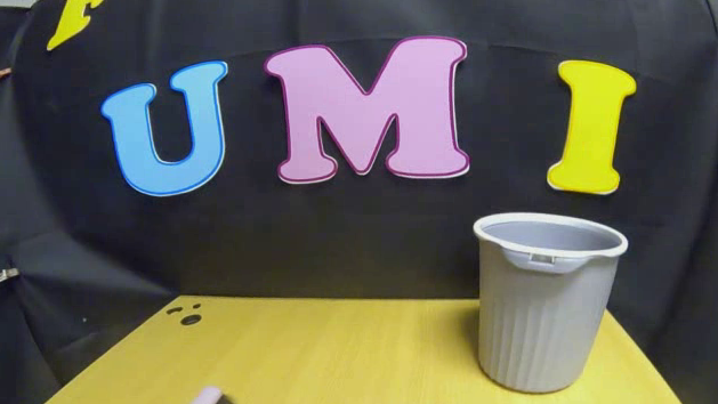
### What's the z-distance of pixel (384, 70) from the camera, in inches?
about 20.0 in

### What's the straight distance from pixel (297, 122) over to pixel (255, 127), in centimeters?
about 7.1 cm

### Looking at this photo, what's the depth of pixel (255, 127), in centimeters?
about 56.2 cm

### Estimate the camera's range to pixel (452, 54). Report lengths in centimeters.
about 48.6 cm

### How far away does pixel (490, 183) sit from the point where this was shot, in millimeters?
about 543 mm

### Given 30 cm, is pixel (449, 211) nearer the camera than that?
no

